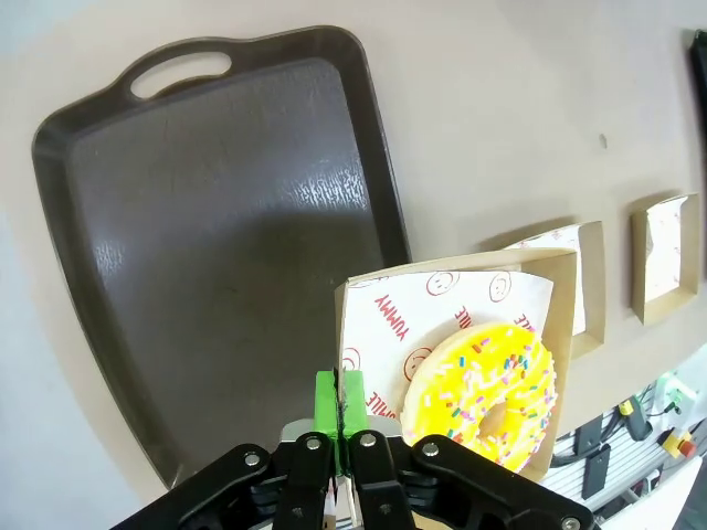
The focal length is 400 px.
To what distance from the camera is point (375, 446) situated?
0.10 metres

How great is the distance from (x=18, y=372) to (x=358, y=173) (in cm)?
40.7

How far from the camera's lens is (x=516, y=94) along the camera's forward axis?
0.33 meters

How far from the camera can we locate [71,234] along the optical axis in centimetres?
28.1

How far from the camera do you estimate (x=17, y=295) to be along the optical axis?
0.958 feet

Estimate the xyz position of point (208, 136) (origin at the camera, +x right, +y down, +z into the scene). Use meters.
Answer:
(-0.114, -0.106, 0.291)

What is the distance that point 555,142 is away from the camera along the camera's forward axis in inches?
13.52

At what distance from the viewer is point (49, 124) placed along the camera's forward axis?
0.24 metres

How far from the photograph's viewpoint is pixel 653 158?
1.211 ft

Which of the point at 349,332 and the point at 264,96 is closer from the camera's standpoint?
the point at 349,332

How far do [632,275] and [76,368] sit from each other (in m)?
0.62

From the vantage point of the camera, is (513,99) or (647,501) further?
(647,501)

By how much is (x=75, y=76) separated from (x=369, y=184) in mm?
281

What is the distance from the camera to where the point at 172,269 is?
1.017 feet

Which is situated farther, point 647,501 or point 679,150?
point 647,501

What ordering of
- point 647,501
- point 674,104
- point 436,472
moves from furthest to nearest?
point 647,501 → point 674,104 → point 436,472

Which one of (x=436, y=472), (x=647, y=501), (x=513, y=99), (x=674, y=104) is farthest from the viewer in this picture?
(x=647, y=501)

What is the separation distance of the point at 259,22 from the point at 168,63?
8.1cm

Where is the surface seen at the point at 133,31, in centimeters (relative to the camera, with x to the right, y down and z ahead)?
(-18.7, -20.3, 26.0)

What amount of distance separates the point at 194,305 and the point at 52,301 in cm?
15.0

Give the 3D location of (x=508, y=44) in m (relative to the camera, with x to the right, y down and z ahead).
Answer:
(0.147, -0.212, 0.314)

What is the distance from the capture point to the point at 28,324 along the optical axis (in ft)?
0.98

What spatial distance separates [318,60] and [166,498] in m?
0.31
